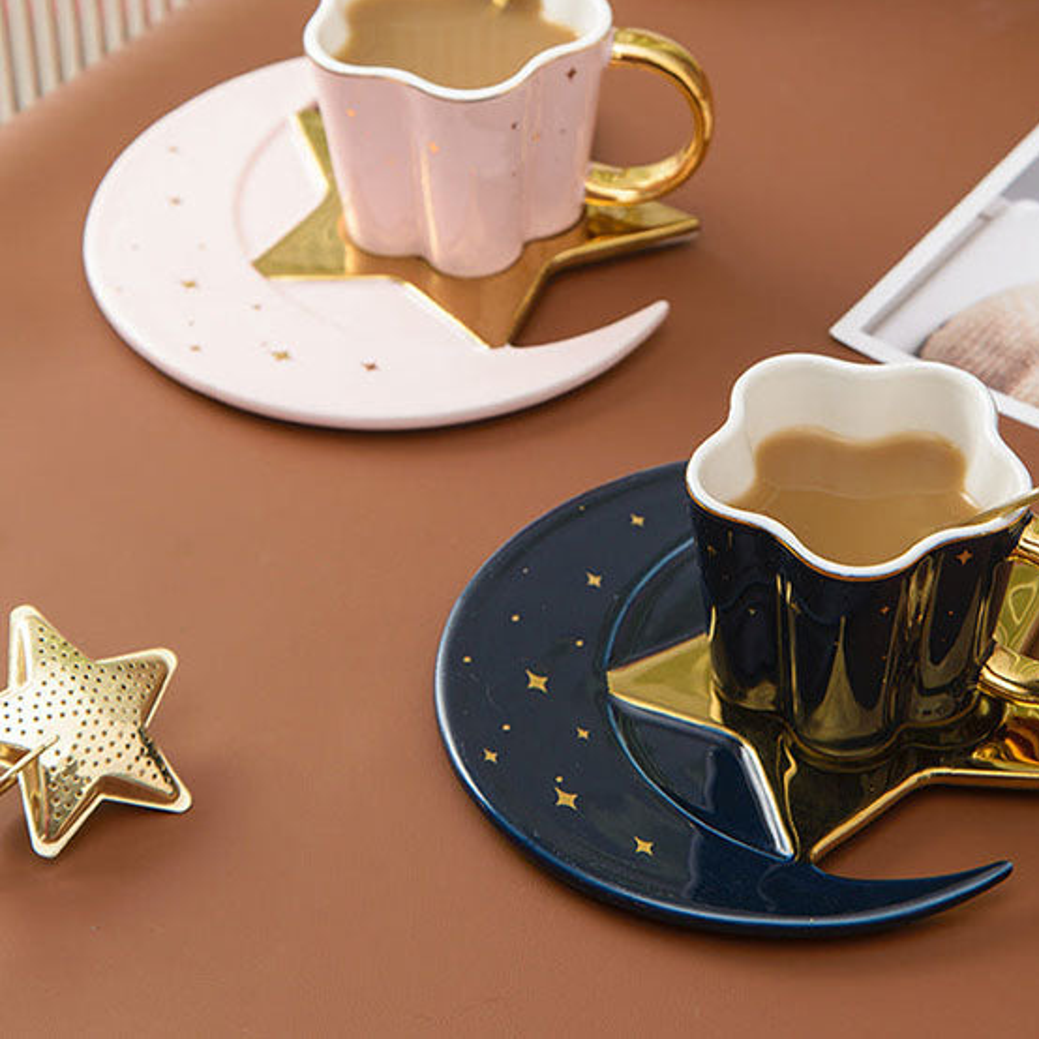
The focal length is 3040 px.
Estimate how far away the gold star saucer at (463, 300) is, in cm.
93.4
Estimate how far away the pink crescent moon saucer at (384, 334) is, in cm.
91.9
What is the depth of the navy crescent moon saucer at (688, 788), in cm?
80.1
